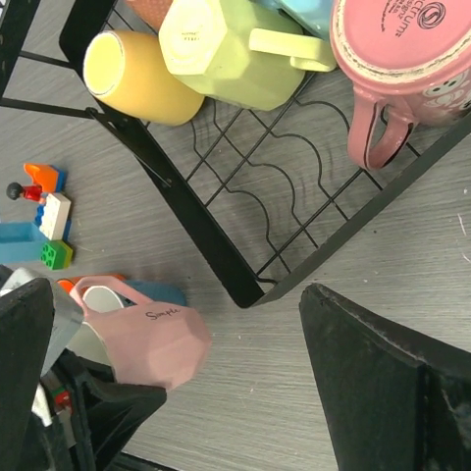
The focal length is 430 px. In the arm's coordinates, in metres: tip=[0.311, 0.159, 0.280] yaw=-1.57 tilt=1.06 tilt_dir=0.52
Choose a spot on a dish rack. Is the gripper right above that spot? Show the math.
Dish rack: pixel (271, 198)
Spot straight below the gripper: (393, 257)
Gap right in the image: about -0.105 m
Gap up in the image: about 0.054 m
Image right, in the arm's axes = (cos(yaw), sin(yaw)) = (cos(-1.57), sin(-1.57)) = (0.001, -1.000)
Image up, in the arm's axes = (-sin(yaw), cos(yaw)) = (1.000, 0.001)
Move = gap right * image right + gap up * image up = -0.105 * (0.001, -1.000) + 0.054 * (1.000, 0.001) = (0.054, 0.105) m
Target = tip + move = (0.311, 0.159) + (0.054, 0.105) = (0.365, 0.264) m
Distance to move = sqrt(0.054^2 + 0.105^2) = 0.118 m
Lined up (within 0.02 m)? 0.118 >= 0.02, so no
